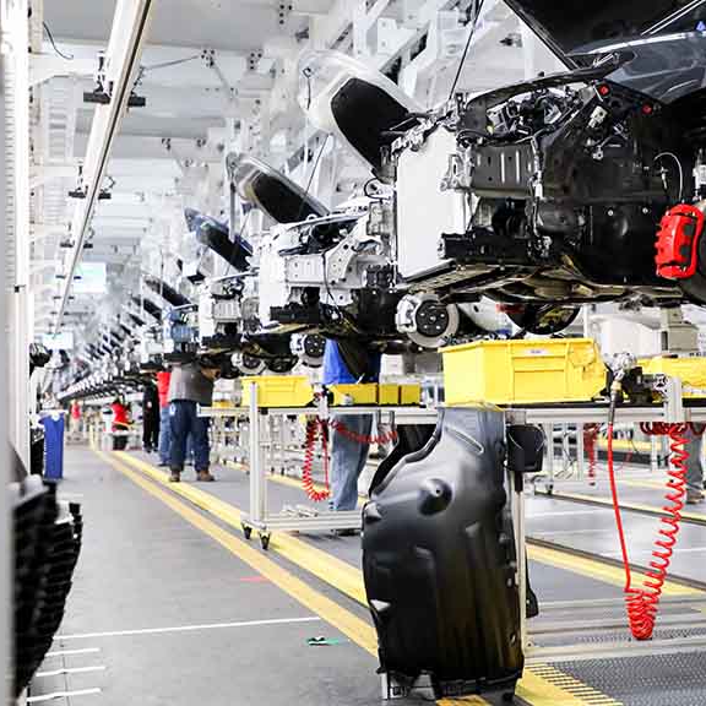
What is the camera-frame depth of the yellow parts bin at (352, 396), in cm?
743.4
